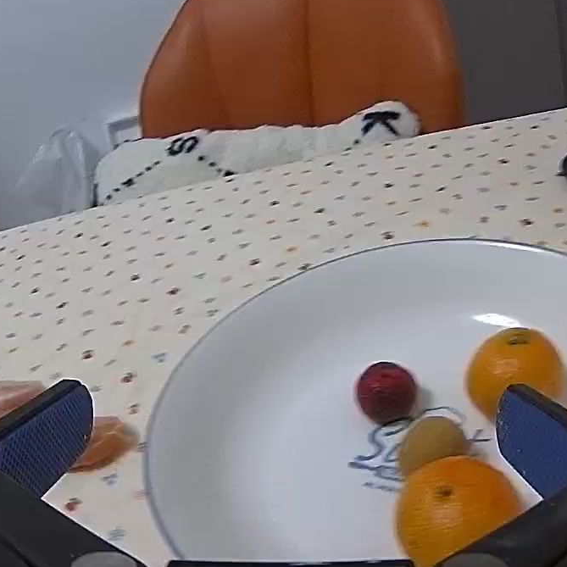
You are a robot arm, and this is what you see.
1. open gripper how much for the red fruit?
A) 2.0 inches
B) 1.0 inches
B)
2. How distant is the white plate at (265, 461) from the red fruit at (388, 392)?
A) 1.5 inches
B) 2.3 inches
B)
